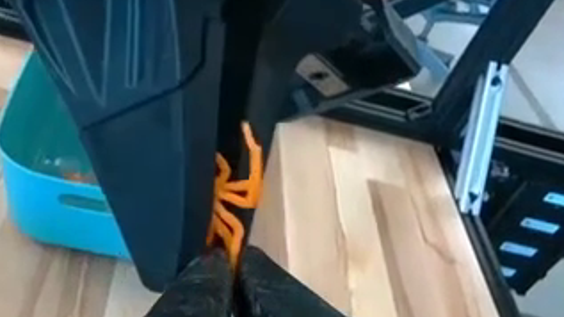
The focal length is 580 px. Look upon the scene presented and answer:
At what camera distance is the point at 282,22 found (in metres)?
0.134

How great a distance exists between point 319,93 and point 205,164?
0.336 feet

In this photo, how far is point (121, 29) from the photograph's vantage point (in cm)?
11.5

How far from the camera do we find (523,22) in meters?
0.595

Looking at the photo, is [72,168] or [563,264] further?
[563,264]

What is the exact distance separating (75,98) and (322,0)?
0.063 m

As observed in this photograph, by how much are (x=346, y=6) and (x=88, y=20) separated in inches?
2.54

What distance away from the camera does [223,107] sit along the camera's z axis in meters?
0.125

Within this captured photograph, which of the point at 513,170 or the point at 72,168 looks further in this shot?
the point at 513,170

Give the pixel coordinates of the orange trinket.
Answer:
[230,237]

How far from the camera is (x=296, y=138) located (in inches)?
23.96

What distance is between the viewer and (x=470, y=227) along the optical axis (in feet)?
1.946

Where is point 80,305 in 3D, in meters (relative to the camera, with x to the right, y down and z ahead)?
(-0.135, 0.098, 0.366)

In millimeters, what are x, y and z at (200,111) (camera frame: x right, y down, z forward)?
(-16, -9, 111)

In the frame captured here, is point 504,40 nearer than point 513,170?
Yes

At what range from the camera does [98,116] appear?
115 mm

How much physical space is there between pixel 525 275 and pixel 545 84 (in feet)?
8.484

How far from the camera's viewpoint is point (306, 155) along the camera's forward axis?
1.935ft
